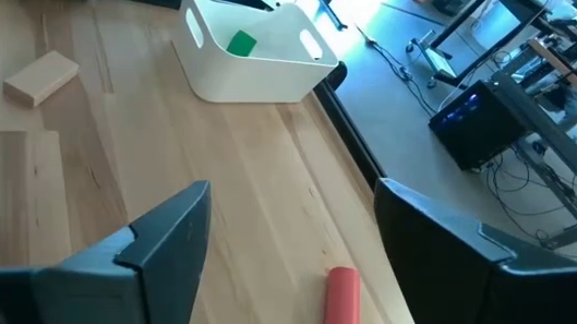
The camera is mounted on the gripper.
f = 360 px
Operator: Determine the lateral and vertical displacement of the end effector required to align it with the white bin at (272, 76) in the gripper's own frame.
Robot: Left 2 mm, down 35 mm
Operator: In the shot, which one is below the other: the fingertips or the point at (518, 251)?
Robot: The point at (518, 251)
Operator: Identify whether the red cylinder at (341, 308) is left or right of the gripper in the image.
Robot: Right
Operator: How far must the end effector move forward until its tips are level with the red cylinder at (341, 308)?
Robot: 148 mm
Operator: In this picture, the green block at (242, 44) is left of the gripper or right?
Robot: Left
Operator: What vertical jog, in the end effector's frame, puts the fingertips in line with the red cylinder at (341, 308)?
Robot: Down 205 mm
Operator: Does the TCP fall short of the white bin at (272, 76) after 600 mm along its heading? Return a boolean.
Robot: False
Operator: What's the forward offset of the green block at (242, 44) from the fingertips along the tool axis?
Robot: 423 mm
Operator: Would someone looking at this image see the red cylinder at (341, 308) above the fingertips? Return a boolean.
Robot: False
